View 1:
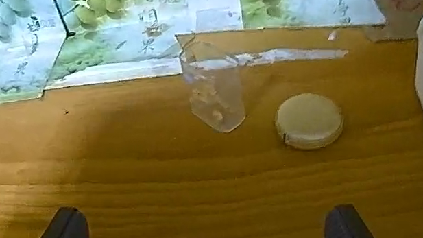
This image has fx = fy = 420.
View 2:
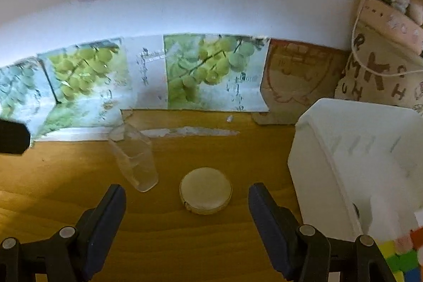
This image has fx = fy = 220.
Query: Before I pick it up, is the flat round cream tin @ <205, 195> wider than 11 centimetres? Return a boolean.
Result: false
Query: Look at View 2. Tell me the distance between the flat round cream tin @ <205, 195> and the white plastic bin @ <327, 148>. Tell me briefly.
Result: About 12.1 centimetres apart.
